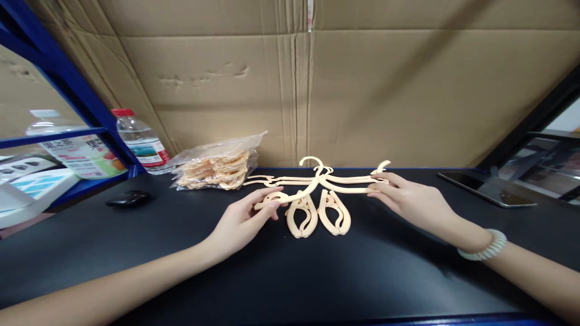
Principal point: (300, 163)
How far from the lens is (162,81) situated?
0.36 meters

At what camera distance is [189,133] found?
438 mm

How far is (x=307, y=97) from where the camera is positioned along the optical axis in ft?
1.19

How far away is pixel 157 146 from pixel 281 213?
0.41 meters

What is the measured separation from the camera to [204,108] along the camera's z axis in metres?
0.40

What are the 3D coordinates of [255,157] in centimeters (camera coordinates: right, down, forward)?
(-14.0, -2.3, 44.5)

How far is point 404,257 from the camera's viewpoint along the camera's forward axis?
212 millimetres

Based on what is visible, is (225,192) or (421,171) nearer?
(225,192)

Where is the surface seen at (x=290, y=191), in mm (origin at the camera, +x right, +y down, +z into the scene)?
(-27, 100, 372)

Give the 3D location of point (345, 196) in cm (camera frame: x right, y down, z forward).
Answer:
(10.4, 10.3, 33.3)

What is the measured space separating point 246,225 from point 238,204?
0.04 meters

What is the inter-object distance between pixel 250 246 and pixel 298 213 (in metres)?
0.10

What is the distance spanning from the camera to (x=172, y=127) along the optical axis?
1.398ft

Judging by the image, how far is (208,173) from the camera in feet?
1.21

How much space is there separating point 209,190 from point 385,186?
1.277ft

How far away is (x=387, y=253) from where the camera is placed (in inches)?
8.43

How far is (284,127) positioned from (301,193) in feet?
0.89

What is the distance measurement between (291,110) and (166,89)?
32.3 cm

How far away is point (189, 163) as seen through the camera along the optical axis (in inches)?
12.64

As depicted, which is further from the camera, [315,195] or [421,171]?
[421,171]
